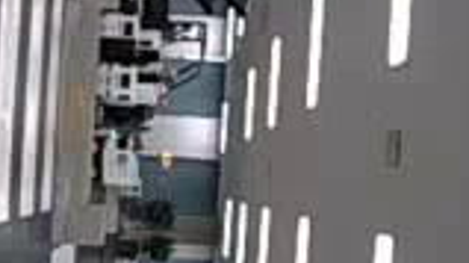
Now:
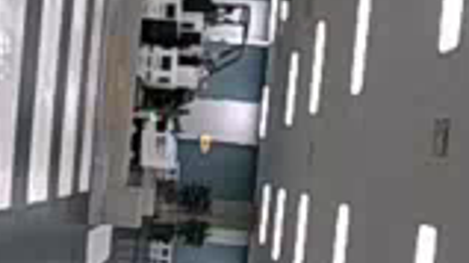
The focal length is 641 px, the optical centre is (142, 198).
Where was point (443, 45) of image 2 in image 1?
[393, 59]
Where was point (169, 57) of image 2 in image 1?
[128, 75]
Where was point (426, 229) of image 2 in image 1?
[382, 237]
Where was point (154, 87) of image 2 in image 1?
[114, 104]
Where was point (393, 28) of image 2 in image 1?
[345, 43]
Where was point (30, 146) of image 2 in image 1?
out of view
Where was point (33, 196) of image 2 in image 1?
out of view
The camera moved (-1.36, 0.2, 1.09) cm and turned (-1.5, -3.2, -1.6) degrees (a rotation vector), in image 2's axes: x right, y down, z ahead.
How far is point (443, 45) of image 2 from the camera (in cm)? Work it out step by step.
Same point in image 1: (393, 59)
Lens distortion: small
With the camera's turn undone = (393, 59) rotated by (1.5, 3.2, 1.6) degrees = (441, 46)
Parallax in x = 441 - 443 = -2 px, too small to triangulate
Estimated depth: about 427.1 cm
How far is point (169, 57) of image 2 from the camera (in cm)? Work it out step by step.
Same point in image 1: (128, 75)
Lens distortion: small
With the camera's turn undone = (128, 75) rotated by (1.5, 3.2, 1.6) degrees = (168, 58)
Parallax in x = 168 - 169 = -1 px, too small to triangulate
Estimated depth: about 959.5 cm
